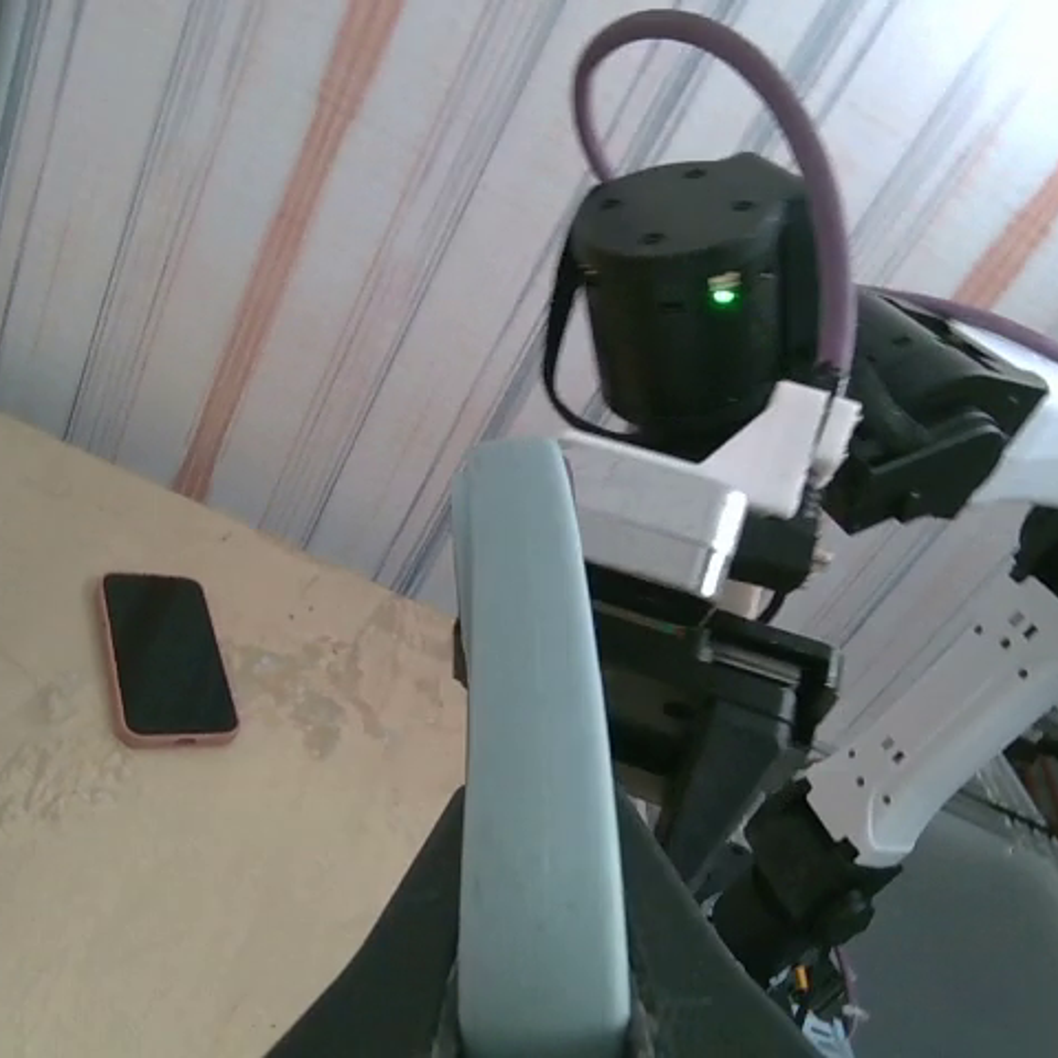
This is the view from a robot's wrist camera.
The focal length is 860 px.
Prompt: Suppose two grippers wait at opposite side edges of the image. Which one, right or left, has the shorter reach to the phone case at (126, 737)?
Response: Left

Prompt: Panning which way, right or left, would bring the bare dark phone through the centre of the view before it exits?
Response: Left

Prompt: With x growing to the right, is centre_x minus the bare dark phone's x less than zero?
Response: No

